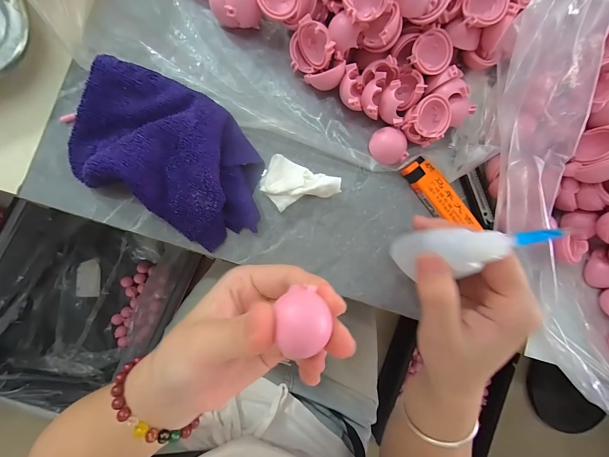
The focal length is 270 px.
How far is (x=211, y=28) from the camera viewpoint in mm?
211

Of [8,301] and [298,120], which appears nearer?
[298,120]

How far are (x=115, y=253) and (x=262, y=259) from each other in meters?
0.729

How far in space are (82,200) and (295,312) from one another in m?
0.181

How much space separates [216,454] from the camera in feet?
0.867

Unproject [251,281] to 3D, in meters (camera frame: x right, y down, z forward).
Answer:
(-0.031, 0.032, 0.163)

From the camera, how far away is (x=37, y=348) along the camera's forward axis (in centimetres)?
71.5

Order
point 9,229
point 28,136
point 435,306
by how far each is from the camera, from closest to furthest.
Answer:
point 435,306 → point 28,136 → point 9,229

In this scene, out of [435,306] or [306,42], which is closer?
[435,306]

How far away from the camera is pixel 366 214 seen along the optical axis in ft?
0.735

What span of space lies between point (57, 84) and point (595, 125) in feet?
1.286

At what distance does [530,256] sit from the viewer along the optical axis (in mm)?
218

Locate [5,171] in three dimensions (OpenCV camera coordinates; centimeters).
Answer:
(-20.5, -3.9, 18.9)

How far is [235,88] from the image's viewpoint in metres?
0.209

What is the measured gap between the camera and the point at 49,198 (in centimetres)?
19.6

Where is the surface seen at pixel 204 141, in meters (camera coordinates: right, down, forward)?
(-0.065, -0.057, 0.179)

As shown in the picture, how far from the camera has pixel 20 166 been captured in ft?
0.629

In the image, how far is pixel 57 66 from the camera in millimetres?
192

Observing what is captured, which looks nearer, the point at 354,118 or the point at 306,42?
the point at 306,42

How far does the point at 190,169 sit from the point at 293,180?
71 mm

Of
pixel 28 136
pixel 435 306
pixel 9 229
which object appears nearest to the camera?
pixel 435 306

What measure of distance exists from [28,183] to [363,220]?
24.5 cm
